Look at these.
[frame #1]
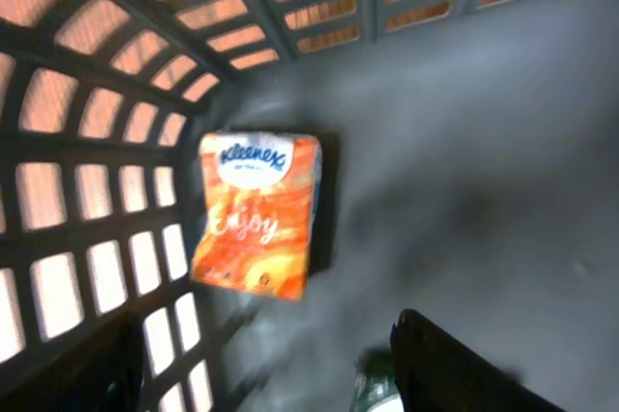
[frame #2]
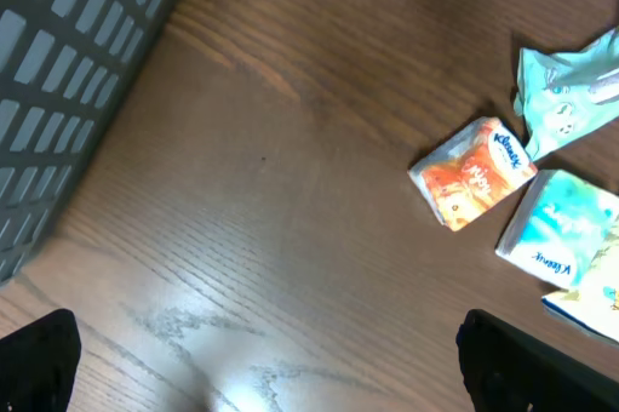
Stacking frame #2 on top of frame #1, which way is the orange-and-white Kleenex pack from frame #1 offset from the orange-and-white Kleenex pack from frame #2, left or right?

Left.

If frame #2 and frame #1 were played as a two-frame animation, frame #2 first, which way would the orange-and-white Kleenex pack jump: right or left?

Left.

